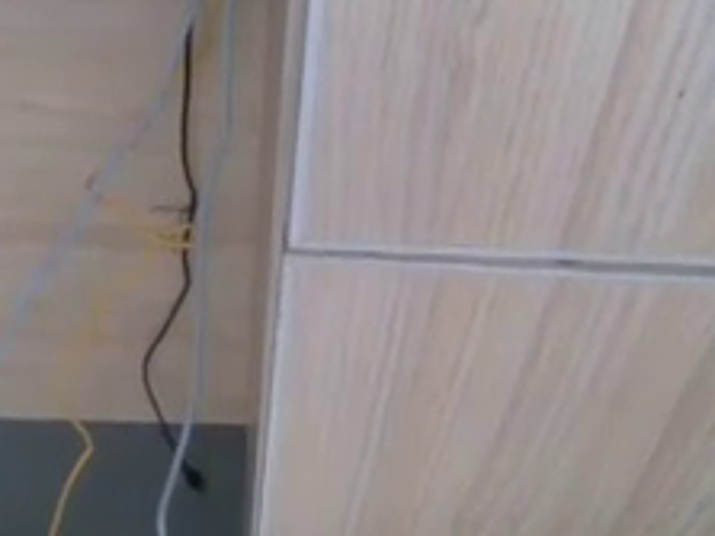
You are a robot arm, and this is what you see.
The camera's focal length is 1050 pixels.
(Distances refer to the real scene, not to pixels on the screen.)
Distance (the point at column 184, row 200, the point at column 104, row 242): 10.0 centimetres
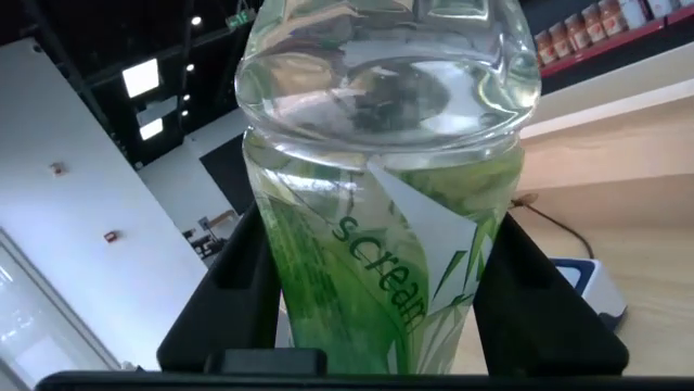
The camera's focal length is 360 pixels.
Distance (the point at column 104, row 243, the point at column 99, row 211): 30.8 centimetres
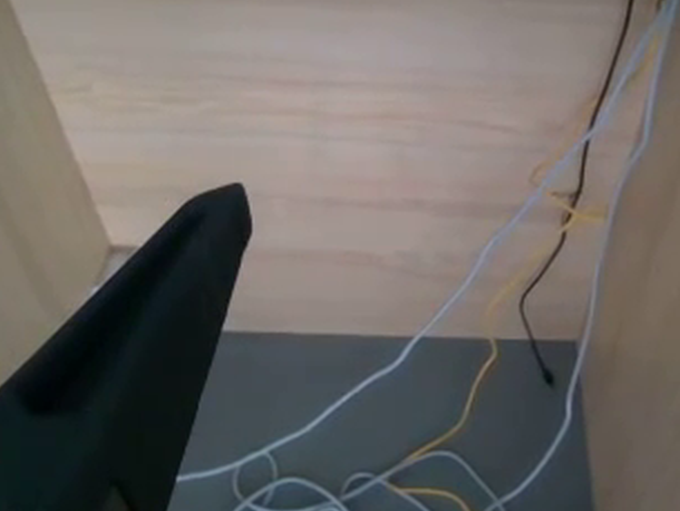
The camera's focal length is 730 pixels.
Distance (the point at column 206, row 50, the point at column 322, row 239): 33.4 centimetres
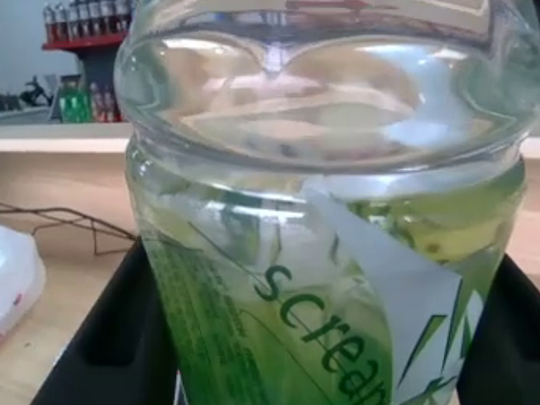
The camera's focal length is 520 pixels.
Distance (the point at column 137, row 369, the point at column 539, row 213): 56.0 centimetres
